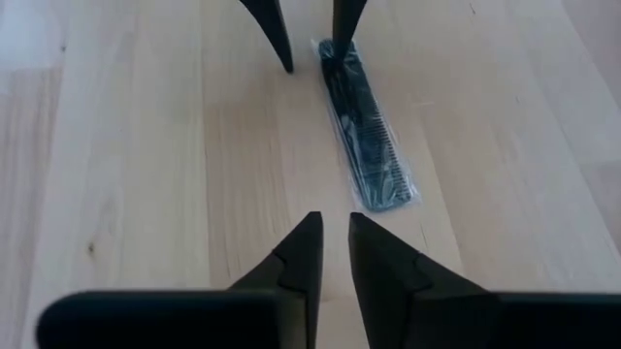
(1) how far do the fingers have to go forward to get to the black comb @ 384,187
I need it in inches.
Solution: About 3.1 in along the axis.
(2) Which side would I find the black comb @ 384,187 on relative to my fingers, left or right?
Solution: It's right for the black comb @ 384,187.
